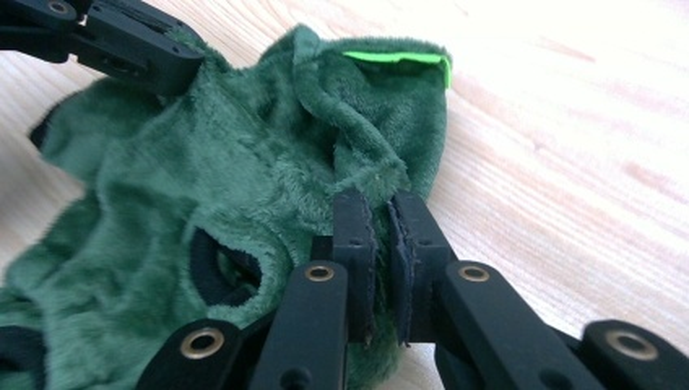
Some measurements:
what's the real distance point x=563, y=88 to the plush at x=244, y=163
6.1 in.
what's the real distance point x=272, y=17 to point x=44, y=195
6.5 in.
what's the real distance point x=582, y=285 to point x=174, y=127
6.7 in.
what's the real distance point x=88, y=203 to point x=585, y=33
9.8 in.
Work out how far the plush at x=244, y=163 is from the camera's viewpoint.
5.2 in.
